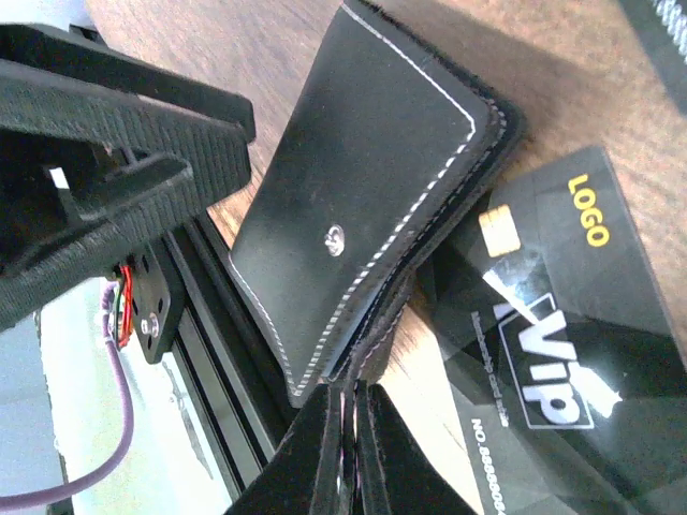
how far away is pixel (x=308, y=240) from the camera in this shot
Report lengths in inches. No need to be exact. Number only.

5

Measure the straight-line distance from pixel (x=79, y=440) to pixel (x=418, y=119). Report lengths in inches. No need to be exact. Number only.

23

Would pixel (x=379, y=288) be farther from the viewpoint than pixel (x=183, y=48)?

No.

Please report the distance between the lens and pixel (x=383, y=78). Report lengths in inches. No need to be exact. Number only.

4

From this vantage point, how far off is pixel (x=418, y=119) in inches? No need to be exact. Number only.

4

